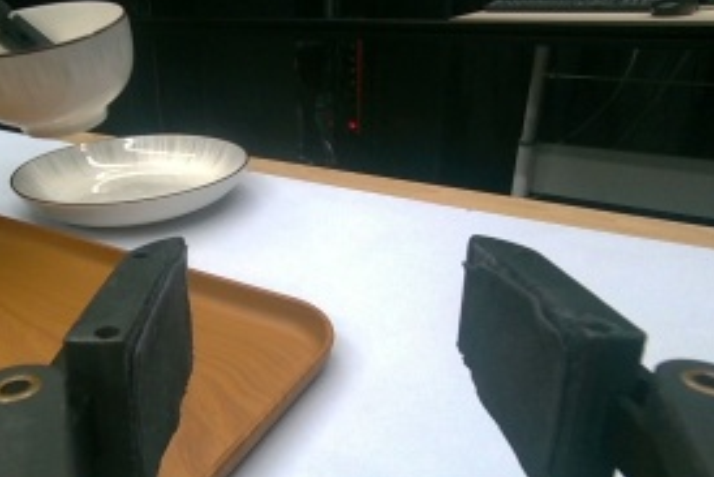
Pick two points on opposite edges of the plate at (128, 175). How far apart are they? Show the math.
Physical size ≈ 17.3 cm
Opposite edges: (11, 181), (238, 181)
Size in the image = 238 − 11 = 227 px
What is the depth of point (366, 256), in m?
0.354
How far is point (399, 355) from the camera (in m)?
0.261
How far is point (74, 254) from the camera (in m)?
0.357
